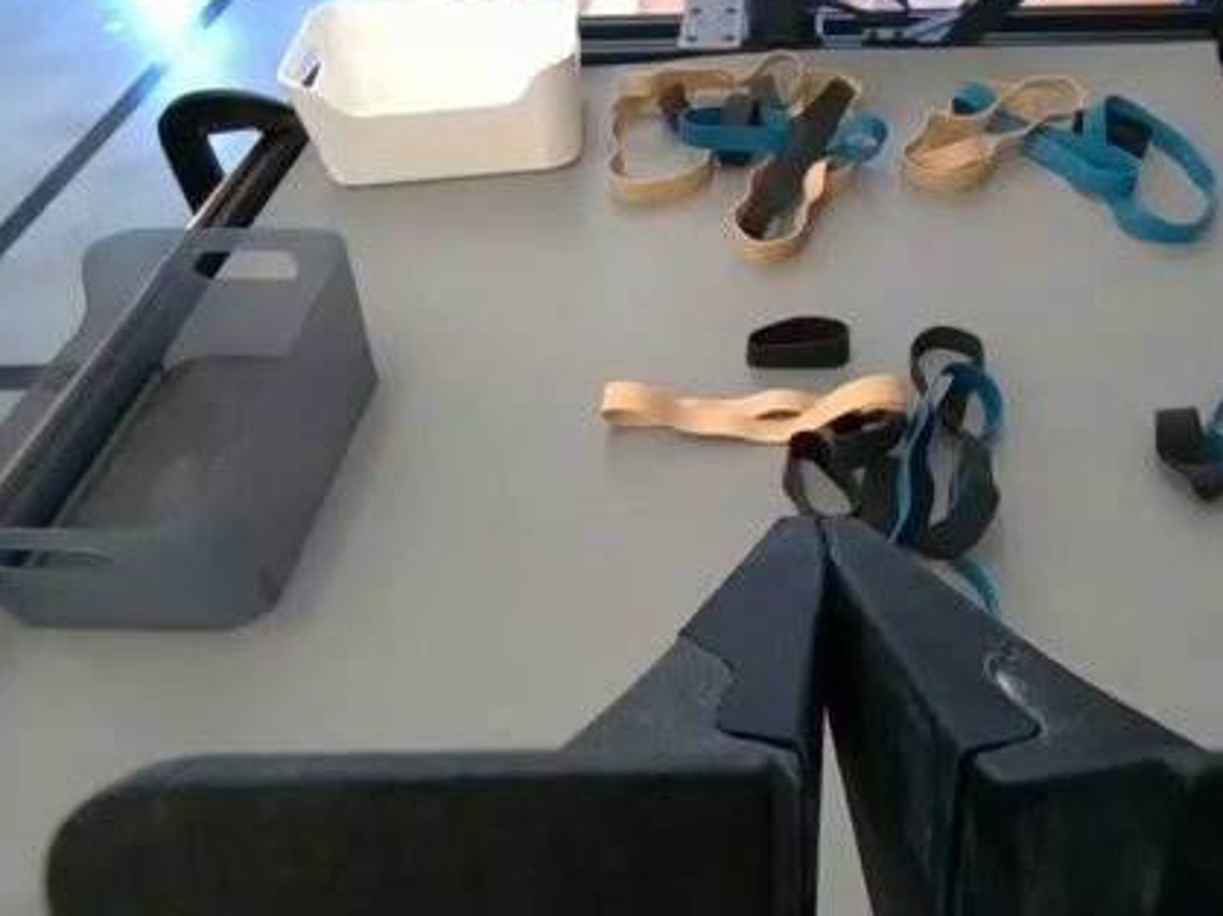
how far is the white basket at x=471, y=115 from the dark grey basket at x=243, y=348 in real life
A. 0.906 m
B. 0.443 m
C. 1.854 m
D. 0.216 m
D. 0.216 m
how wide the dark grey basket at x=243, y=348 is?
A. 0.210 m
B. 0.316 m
A. 0.210 m
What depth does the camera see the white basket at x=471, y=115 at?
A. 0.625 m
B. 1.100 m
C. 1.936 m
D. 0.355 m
A. 0.625 m
